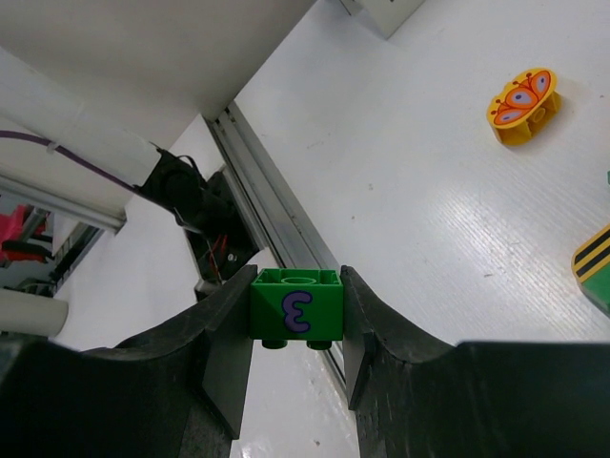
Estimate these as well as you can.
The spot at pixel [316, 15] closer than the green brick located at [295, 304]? No.
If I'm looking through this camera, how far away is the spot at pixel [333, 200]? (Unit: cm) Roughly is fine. 46 centimeters.
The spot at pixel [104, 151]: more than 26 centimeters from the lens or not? Yes.
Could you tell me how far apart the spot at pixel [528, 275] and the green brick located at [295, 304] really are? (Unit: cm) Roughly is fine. 25 centimeters.
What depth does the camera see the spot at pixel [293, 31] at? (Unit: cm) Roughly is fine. 66 centimeters.
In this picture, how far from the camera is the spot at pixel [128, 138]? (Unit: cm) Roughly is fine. 43 centimeters.
